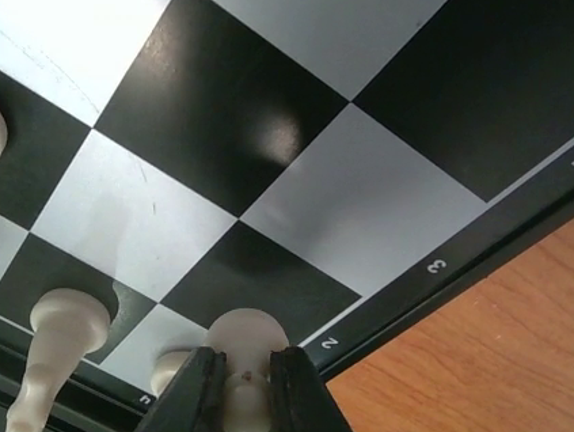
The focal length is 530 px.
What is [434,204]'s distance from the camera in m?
0.097

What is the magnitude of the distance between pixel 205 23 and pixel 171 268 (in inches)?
2.08

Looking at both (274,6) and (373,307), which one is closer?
(274,6)

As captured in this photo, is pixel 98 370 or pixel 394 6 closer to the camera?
pixel 394 6

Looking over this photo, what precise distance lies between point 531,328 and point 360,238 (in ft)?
0.208

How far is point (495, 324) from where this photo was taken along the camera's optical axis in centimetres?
13.9

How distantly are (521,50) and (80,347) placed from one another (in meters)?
0.102

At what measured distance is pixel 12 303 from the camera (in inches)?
4.78

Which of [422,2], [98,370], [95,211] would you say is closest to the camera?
[422,2]

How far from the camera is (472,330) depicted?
0.141m

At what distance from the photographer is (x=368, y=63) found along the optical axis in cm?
8.1

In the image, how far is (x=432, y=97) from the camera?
84mm

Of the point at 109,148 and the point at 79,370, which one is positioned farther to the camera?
the point at 79,370

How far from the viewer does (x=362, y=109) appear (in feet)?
0.281

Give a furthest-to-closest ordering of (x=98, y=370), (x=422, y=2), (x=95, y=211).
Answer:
(x=98, y=370), (x=95, y=211), (x=422, y=2)

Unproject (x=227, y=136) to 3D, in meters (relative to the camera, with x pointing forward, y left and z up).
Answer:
(0.090, 0.010, 0.014)

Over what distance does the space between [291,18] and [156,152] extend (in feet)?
0.111

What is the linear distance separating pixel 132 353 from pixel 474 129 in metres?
0.094

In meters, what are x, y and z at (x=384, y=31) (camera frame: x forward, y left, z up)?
(0.078, -0.014, 0.027)

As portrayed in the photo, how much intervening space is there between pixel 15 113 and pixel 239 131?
40mm

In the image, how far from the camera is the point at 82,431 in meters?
0.189

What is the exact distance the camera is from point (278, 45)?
0.080 m

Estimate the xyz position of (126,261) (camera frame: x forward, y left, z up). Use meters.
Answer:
(0.110, 0.034, -0.010)
